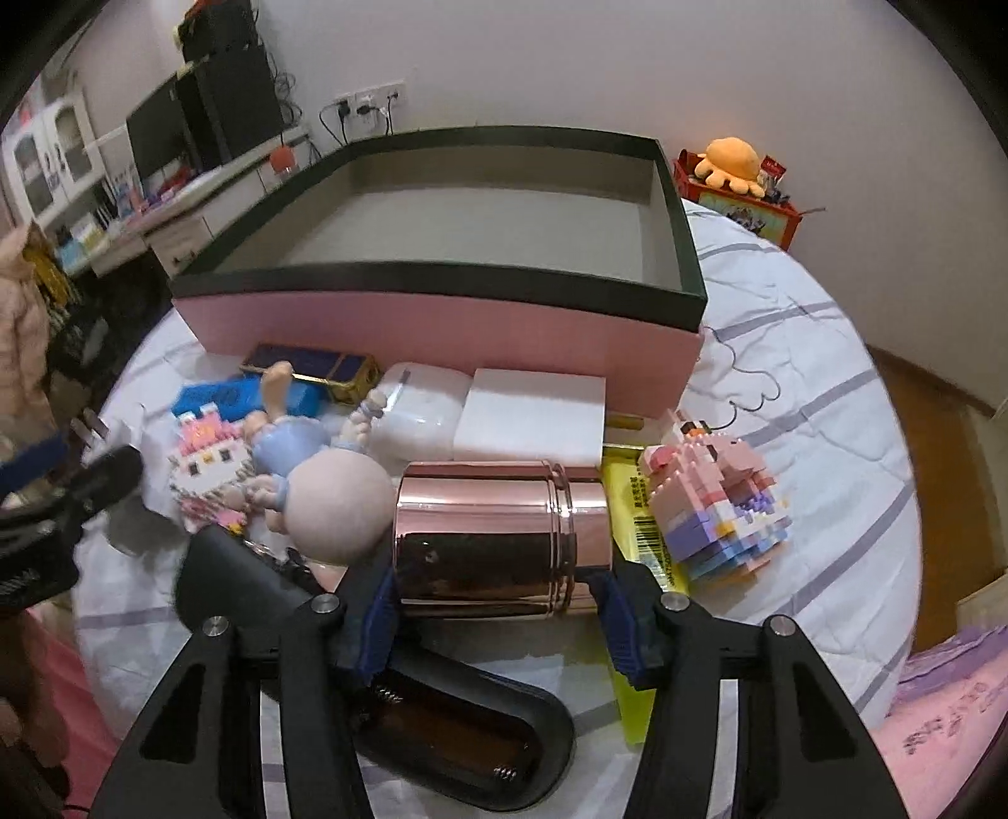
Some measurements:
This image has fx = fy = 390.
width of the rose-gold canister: 0.051 metres
